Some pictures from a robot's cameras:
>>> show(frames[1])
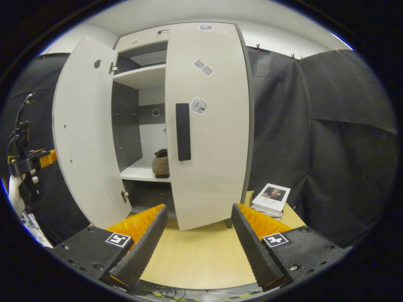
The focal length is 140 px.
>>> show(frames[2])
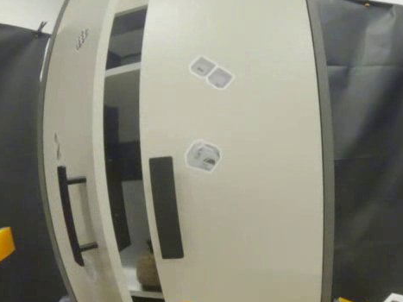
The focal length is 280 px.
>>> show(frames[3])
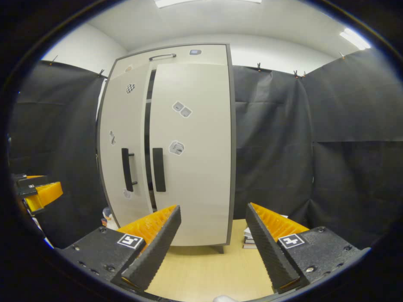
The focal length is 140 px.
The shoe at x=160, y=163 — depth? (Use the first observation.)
The distance from the camera to the shoe at x=160, y=163 comes out to 461 mm.
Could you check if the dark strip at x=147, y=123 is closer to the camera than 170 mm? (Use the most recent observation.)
No.
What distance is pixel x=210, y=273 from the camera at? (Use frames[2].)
The picture puts pixel x=210, y=273 at a depth of 357 mm.
